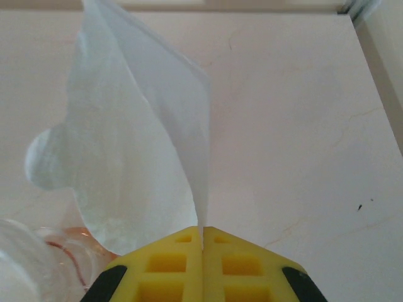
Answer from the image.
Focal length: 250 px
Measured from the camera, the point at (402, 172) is 0.365 meters away.
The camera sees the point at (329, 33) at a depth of 0.449 meters.
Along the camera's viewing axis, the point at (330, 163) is 0.360 meters out.
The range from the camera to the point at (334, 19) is 0.462 meters.
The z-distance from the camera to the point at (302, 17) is 0.458 meters.
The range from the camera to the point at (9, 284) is 0.127 meters.
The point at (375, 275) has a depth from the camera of 0.312 meters.
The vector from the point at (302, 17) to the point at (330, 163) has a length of 0.286 meters.
